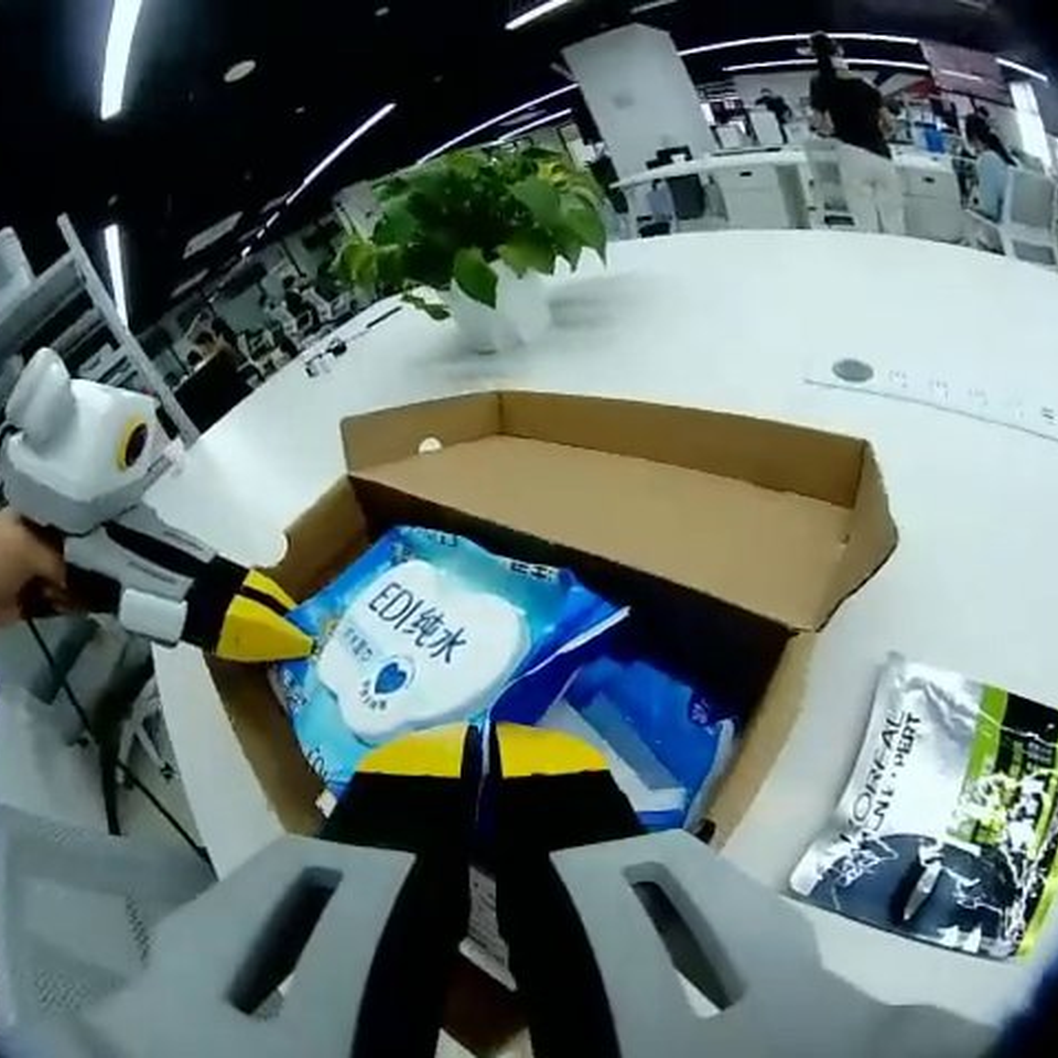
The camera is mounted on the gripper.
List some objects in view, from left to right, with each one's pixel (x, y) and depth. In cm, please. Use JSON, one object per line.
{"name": "green potted plant", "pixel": [468, 236], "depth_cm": 48.3}
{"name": "cardboard box", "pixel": [728, 541], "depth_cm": 17.0}

